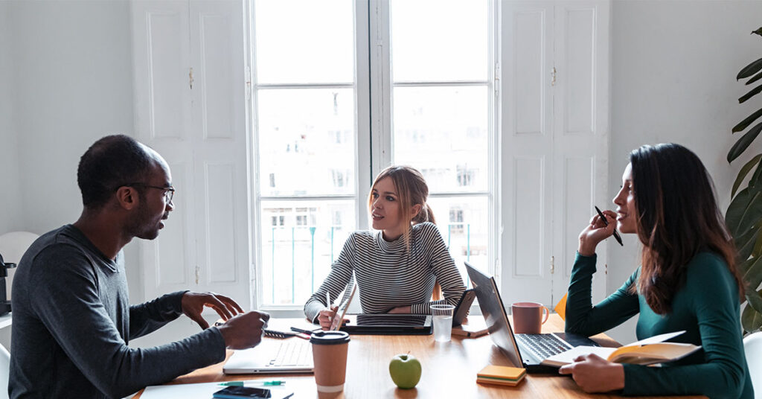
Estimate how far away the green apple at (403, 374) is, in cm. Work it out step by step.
Edge pixels: (405, 354), (405, 389)
True size ~ 8.2 cm
Size in the image = 389 - 354 = 35 px
Focal length ~ 630 px
Distance from the camera = focal length * true size / size in the image = 630 * 8.2 / 35 = 147.6 cm
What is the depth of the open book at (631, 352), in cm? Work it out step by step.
Edge pixels: (547, 365), (693, 344)
True size ~ 33.0 cm
Size in the image = sqrt((693 - 547)**2 + (365 - 344)**2) = 148 px
Distance from the camera = focal length * true size / size in the image = 630 * 33.0 / 148 = 140.5 cm
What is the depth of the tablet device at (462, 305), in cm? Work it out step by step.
Edge pixels: (470, 288), (455, 327)
True size ~ 13.2 cm
Size in the image = sqrt((470 - 455)**2 + (327 - 288)**2) = 42 px
Distance from the camera = focal length * true size / size in the image = 630 * 13.2 / 42 = 198.0 cm
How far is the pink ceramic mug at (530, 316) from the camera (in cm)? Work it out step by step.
Edge pixels: (511, 315), (549, 315)
True size ~ 11.6 cm
Size in the image = 549 - 511 = 38 px
Distance from the camera = focal length * true size / size in the image = 630 * 11.6 / 38 = 192.3 cm
